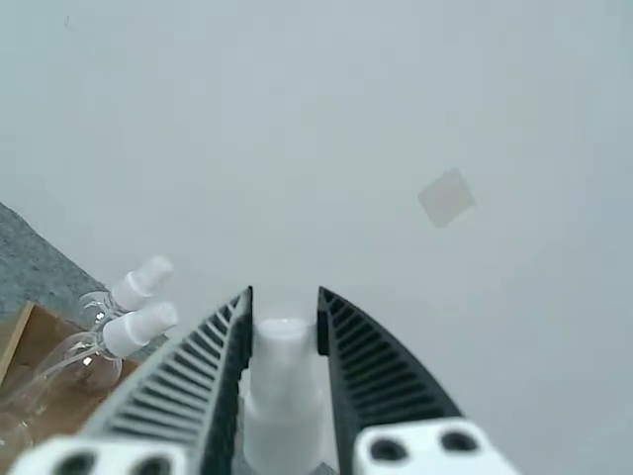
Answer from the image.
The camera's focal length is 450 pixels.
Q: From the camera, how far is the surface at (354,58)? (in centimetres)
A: 44.9 cm
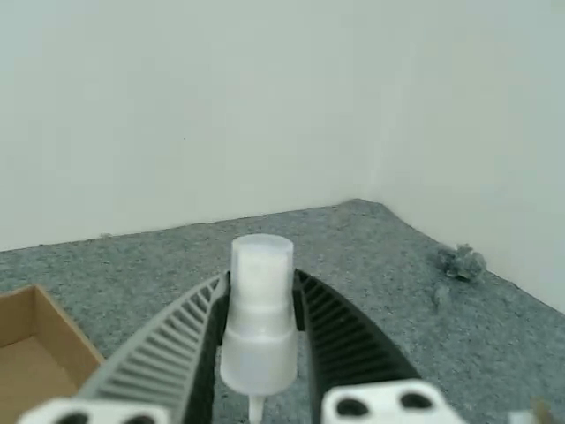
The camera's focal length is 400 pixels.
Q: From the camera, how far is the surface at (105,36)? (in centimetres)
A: 40.7 cm
